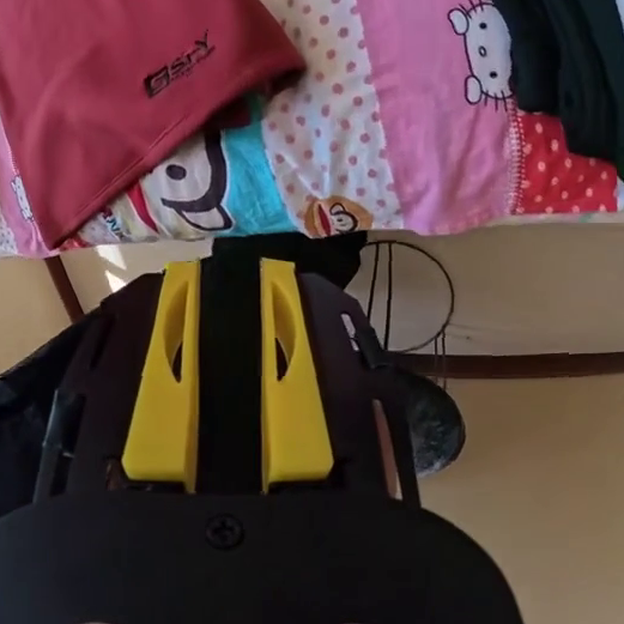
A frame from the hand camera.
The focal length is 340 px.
[request] Range to the spot at pixel (135, 432)?
A: 11.2 centimetres
B: 6.2 centimetres
[reply] B
[request] Estimate the true distance between the spot at pixel (450, 104) and the spot at pixel (206, 211).
A: 15.8 centimetres
B: 23.9 centimetres
[reply] B
[request] how far is it the spot at pixel (13, 224) to the spot at pixel (147, 375)
A: 251.0 centimetres
B: 29.8 centimetres
C: 123.4 centimetres
D: 60.6 centimetres
[reply] D
[request] What's the distance to the spot at pixel (206, 211) from the camera position?
A: 31.1 centimetres
B: 57.5 centimetres
[reply] A
[request] Please tell me the depth of the spot at pixel (423, 296) as seen from the camera.
A: 97.6 centimetres
B: 56.6 centimetres
[reply] A
[request] checking depth order, the spot at pixel (147, 375) or the spot at pixel (308, 116) nearer the camera?
A: the spot at pixel (308, 116)
B: the spot at pixel (147, 375)
[reply] B
[request] Camera-to-spot at pixel (13, 224) range?
A: 41.3 centimetres
B: 7.5 centimetres
C: 13.2 centimetres
D: 23.4 centimetres
[reply] A
